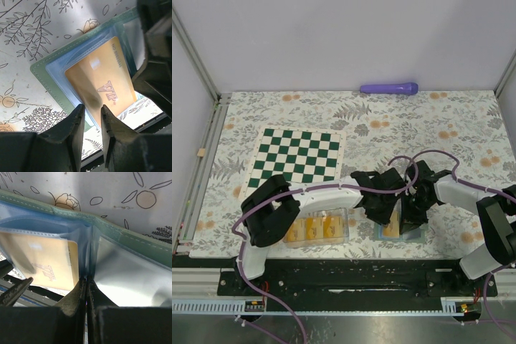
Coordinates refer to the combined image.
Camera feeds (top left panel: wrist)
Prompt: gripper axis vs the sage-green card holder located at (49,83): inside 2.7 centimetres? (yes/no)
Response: no

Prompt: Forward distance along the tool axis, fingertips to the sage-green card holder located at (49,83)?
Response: 0.018 metres

